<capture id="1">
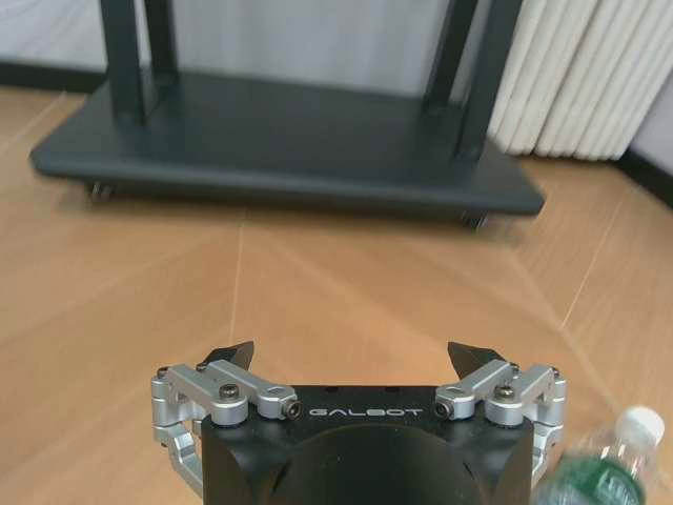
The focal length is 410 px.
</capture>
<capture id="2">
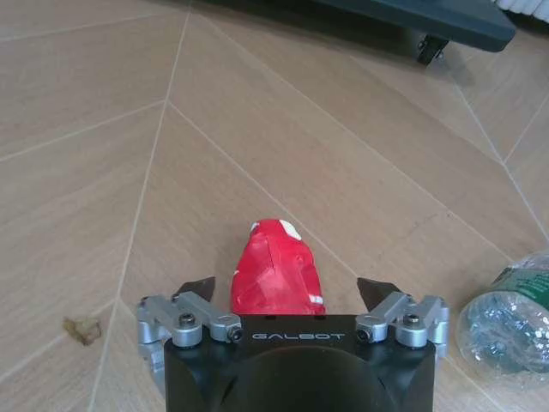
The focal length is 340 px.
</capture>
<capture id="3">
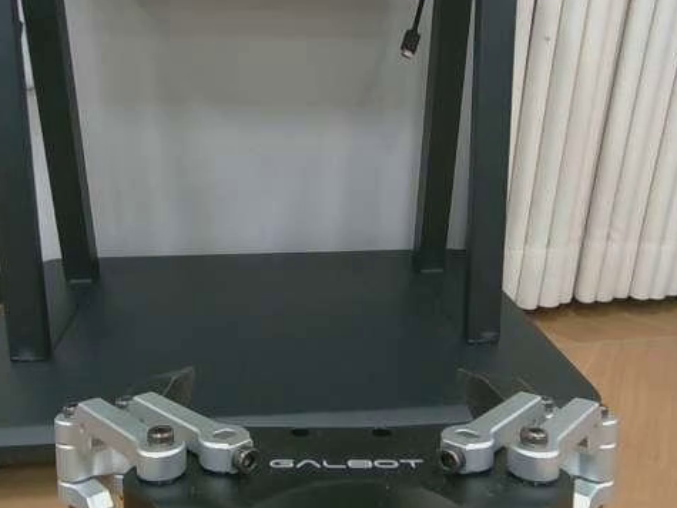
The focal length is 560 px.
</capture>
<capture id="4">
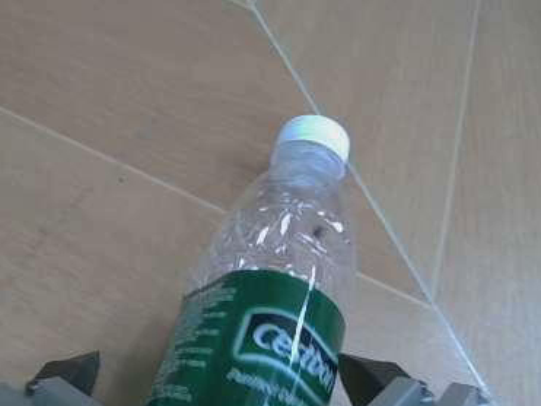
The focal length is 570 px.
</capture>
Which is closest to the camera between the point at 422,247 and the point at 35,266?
the point at 35,266
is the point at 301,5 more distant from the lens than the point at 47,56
yes
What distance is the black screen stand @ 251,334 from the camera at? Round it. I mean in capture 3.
approx. 67 centimeters
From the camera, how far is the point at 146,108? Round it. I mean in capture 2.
approx. 31 centimeters
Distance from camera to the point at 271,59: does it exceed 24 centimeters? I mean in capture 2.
yes
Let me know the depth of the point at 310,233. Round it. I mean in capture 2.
approx. 27 centimeters
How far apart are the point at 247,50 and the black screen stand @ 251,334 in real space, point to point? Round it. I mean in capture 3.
approx. 43 centimeters
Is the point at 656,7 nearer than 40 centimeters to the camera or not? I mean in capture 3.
no
